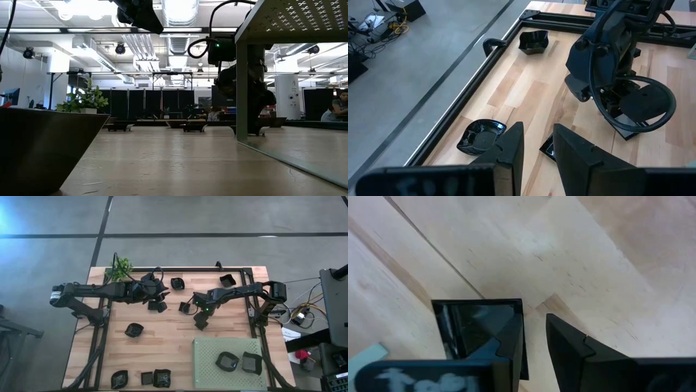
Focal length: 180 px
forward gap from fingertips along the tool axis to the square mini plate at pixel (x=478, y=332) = 23 mm
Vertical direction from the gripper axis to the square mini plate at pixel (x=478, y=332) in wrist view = Down
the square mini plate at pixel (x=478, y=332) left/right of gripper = Left
